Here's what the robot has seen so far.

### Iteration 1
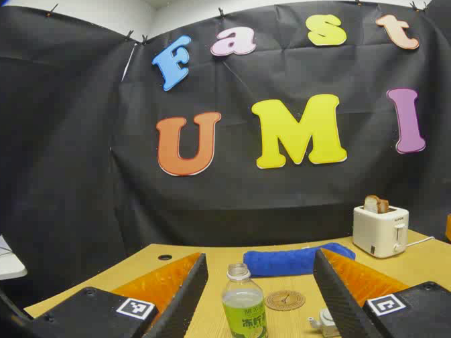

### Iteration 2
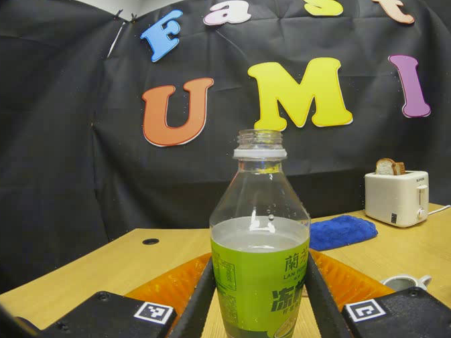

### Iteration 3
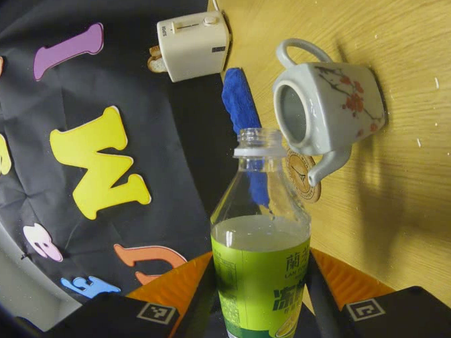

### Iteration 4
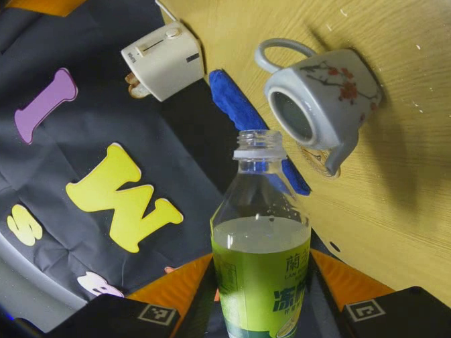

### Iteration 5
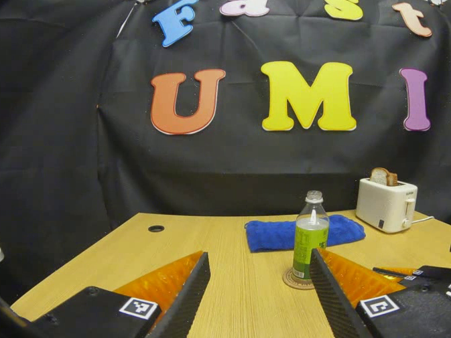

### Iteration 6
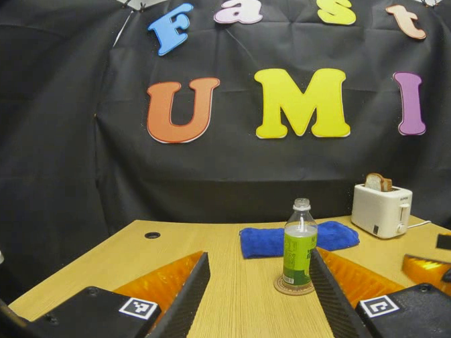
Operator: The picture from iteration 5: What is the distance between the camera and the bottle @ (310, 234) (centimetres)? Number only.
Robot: 29.8
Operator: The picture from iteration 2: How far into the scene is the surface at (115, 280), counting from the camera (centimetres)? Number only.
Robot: 31.9
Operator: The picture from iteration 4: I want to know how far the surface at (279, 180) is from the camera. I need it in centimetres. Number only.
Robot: 9.9
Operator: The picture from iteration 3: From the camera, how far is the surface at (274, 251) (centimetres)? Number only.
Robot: 8.6
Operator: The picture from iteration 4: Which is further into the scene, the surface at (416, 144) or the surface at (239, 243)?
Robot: surface at (416, 144)
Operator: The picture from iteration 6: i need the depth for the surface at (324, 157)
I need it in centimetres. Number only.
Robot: 63.5
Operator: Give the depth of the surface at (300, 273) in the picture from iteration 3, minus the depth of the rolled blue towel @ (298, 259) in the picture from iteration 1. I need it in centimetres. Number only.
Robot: -44.7
